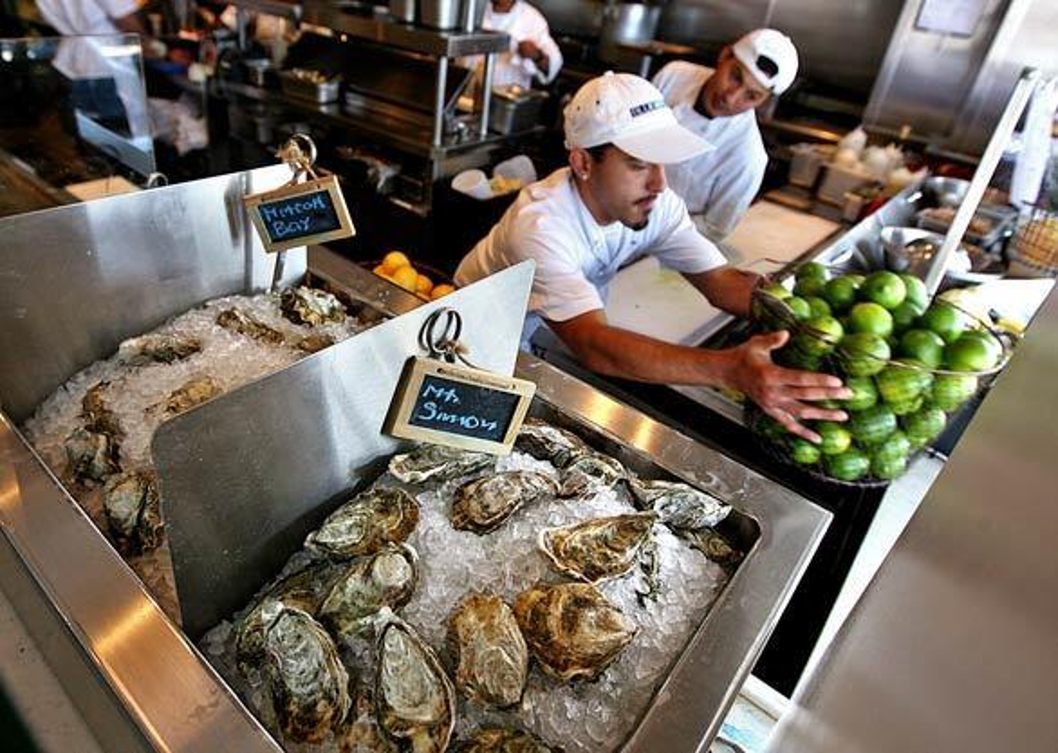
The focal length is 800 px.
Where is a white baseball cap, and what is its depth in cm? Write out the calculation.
Position in the image: (629, 121)
Endpoints: (571, 102), (710, 148)
Span in the image = √((710 − 571)² + (148 − 102)²) = 146 px
True span ≈ 23.9 cm
Distance from the camera = focal length × true span ÷ span in the image = 800 × 23.9 ÷ 146 = 131.0 cm
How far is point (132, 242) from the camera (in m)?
0.95
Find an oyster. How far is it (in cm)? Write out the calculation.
Position in the image: (304, 674)
Endpoints: (278, 602), (322, 739)
Span in the image = √((322 − 278)² + (739 − 602)²) = 144 px
True span ≈ 12.1 cm
Distance from the camera = focal length × true span ÷ span in the image = 800 × 12.1 ÷ 144 = 67.2 cm
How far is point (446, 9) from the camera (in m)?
1.93
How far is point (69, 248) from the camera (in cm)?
89.4
